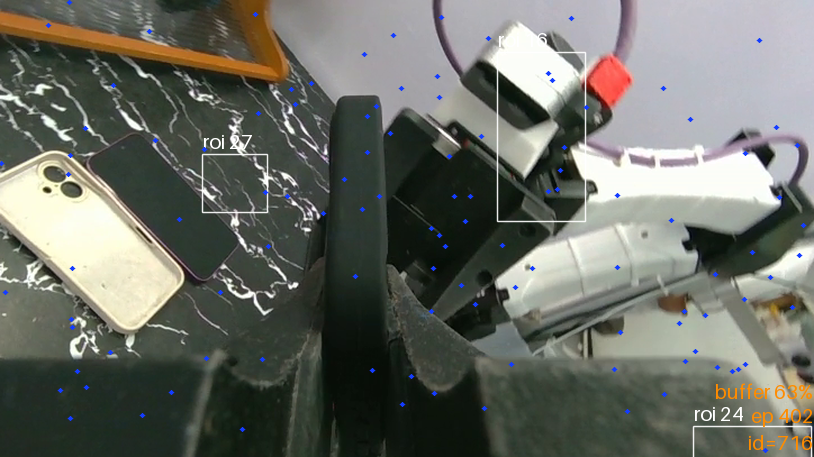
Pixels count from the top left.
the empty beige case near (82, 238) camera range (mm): 379
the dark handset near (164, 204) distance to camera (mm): 447
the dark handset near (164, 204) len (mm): 147
